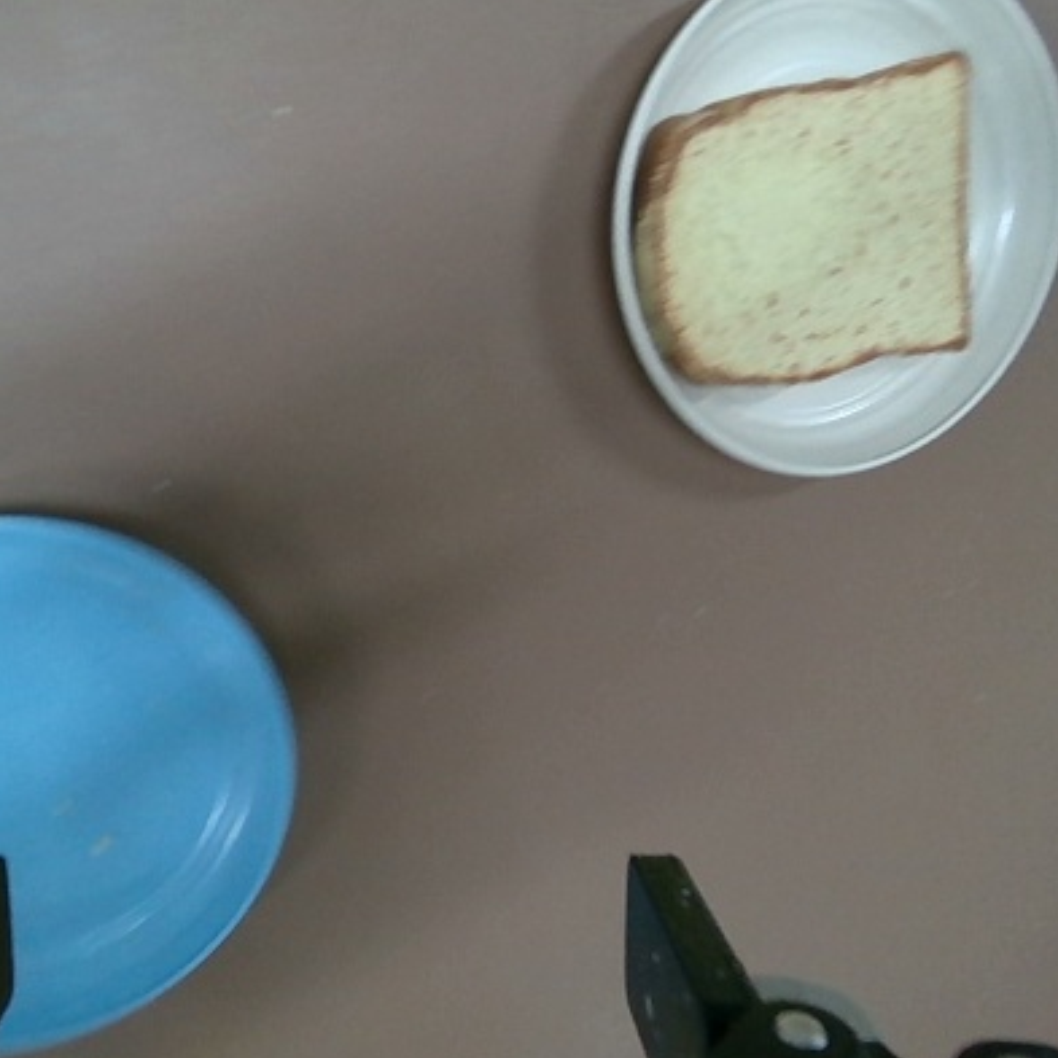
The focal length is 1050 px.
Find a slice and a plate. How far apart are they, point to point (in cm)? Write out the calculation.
Slice: at (800, 208), depth ≈ 38.9 cm
Plate: at (854, 1), depth ≈ 38.5 cm
Offset across the image ≈ 7.9 cm
Depth offset = 38.9 - 38.5 = 0.4 cm
Straight-line distance = √(offset across the image² + depth offset²) = √(7.9² + 0.4²) = 7.9 cm
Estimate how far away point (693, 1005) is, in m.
0.115
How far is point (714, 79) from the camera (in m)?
0.377
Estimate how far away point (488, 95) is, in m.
0.369
